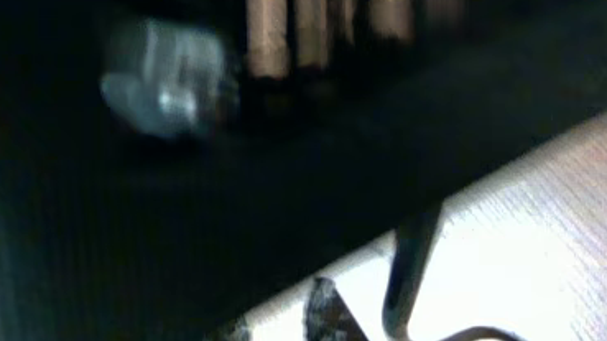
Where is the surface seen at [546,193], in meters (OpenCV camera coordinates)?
(0.128, 0.012, 0.292)

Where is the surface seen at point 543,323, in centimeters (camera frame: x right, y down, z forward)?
(12.6, 8.0, 29.5)

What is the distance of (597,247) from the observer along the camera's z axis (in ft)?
0.918

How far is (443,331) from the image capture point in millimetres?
326

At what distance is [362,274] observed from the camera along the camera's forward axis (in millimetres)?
355

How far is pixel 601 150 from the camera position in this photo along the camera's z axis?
278 millimetres

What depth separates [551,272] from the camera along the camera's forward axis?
11.49 inches

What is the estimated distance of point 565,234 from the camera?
0.945 ft

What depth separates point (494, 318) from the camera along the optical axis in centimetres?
30.9

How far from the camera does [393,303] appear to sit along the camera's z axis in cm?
34.4

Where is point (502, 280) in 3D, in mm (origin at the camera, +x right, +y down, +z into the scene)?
(109, 60, 307)

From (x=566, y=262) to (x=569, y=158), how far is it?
0.054 metres

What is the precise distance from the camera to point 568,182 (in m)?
0.287
